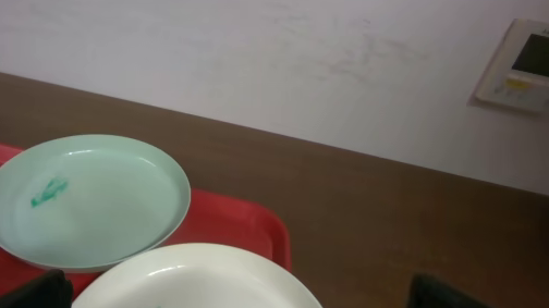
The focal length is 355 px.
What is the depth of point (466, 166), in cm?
63.8
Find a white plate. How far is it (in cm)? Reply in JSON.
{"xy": [208, 304], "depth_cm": 27.9}
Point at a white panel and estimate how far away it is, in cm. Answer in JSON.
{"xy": [534, 65], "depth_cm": 53.6}
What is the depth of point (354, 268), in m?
0.369
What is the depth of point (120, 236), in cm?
33.3
